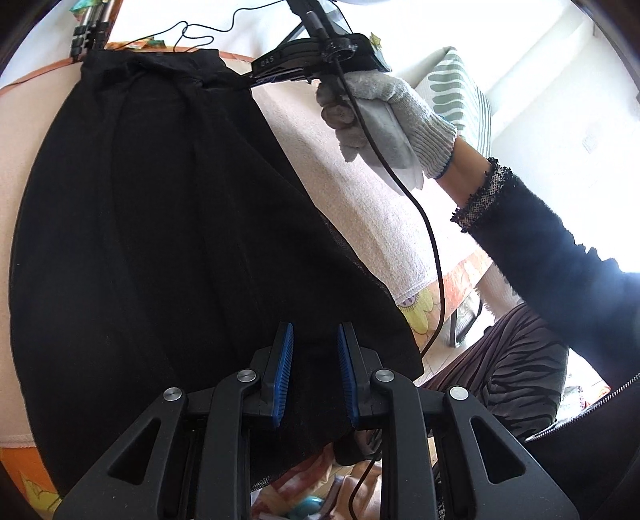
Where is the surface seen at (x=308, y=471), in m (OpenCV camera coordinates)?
(-0.013, 0.385, 0.345)

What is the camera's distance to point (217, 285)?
4.54 inches

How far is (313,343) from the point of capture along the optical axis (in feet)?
0.40

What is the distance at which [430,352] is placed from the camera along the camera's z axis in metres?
0.69

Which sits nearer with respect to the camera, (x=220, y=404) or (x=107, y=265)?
(x=220, y=404)

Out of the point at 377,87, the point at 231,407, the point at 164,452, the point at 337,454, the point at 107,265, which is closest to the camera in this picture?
the point at 164,452

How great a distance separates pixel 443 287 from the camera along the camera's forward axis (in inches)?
9.13

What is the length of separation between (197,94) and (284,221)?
16.8 centimetres

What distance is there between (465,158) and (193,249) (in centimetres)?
22.3

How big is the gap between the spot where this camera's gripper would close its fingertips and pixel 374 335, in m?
0.03

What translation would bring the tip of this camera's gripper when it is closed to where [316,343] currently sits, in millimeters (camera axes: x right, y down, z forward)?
(1, 5, -8)

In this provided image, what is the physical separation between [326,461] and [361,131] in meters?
0.53

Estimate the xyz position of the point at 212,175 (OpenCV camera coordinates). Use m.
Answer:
(-0.066, -0.058, 0.140)

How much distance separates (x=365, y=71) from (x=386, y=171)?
9.0 cm

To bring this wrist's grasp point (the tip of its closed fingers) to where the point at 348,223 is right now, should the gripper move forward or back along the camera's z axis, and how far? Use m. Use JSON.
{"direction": "forward", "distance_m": 0.066}

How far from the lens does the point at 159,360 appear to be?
87 mm

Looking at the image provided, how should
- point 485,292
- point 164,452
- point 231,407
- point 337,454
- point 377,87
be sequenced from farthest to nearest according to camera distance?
1. point 485,292
2. point 337,454
3. point 377,87
4. point 231,407
5. point 164,452

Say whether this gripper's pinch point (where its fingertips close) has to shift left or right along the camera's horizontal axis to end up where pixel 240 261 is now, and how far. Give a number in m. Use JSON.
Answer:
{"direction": "left", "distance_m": 0.039}

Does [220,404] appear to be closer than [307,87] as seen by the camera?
Yes

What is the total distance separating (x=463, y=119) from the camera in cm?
56.6

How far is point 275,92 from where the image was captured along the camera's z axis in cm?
28.8

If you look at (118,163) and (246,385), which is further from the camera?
(118,163)

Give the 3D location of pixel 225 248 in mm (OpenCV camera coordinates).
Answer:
(-47, -9, 124)

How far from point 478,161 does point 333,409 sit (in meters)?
0.22

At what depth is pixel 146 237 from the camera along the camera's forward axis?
10.8 cm

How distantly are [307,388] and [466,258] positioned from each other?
0.32 m

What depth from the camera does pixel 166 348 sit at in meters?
0.09
